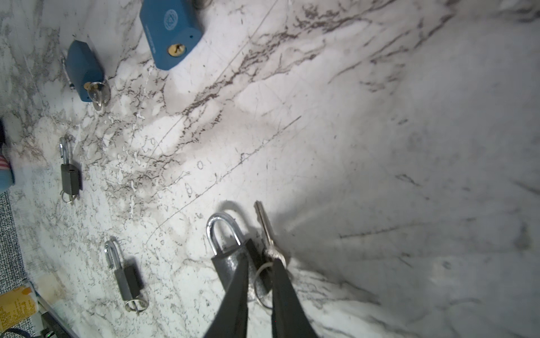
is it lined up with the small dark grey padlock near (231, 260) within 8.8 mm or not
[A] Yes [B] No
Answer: B
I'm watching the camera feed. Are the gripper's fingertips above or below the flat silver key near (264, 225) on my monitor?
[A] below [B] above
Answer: A
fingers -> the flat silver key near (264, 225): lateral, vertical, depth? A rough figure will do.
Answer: 3 mm to the right, 9 mm up and 19 mm forward
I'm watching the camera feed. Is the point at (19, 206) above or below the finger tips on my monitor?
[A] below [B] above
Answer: B
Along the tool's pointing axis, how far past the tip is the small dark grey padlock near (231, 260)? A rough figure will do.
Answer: 12 mm
